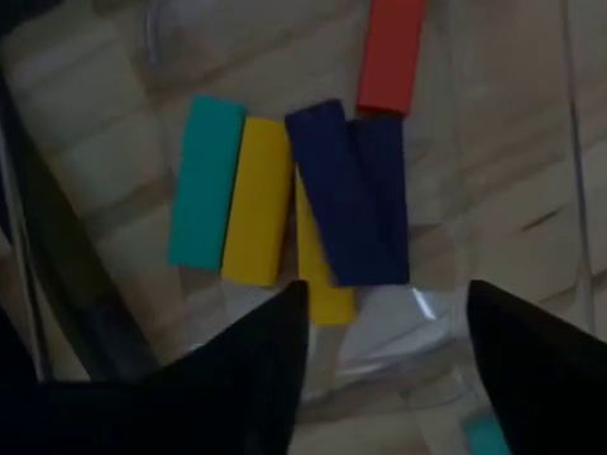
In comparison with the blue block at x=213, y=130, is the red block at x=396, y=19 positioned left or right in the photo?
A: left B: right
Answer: B
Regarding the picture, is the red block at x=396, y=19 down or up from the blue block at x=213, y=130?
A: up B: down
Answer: A
